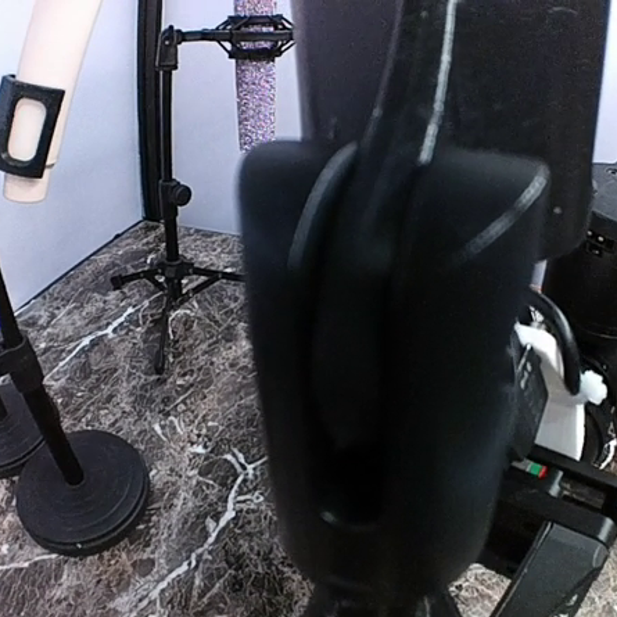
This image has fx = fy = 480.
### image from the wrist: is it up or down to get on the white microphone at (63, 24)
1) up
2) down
1

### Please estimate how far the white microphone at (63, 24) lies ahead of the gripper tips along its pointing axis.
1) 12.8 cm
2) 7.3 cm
1

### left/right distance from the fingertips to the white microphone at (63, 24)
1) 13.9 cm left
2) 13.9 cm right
1

